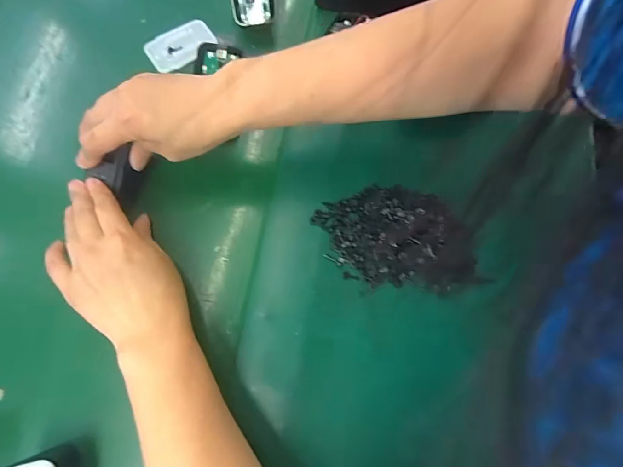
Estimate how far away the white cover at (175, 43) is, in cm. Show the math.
Edges: (150, 62), (209, 28)
Physical span ≈ 7.1 cm
Span in the image = √((209 - 150)² + (62 - 28)²) = 68 px
Focal length ≈ 360 px
Depth = focal length · physical span / span in the image = 360 · 7.1 / 68 = 37.6 cm
